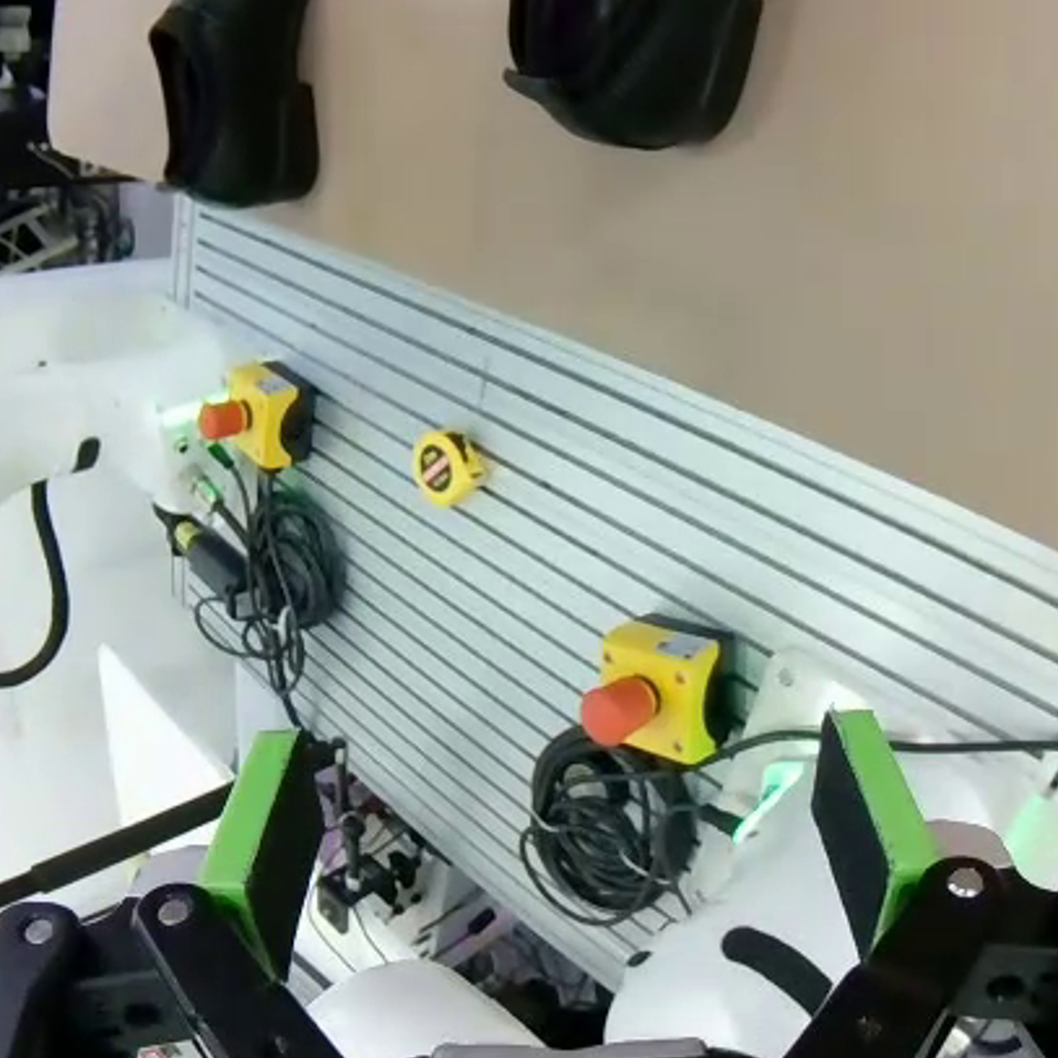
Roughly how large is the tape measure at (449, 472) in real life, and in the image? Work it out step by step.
True span: about 5.8 cm
Endpoints: (449, 432), (449, 505)
Span in the image = 505 - 432 = 73 px
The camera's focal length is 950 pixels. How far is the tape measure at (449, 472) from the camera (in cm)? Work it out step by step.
Depth = focal length * true span / span in the image = 950 * 5.8 / 73 = 75.5 cm
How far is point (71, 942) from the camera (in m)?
0.09
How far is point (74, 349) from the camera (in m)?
1.89
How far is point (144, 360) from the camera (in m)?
0.91
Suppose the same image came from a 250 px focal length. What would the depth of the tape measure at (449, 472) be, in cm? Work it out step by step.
Depth = focal length * true span / span in the image = 250 * 5.8 / 73 = 19.9 cm
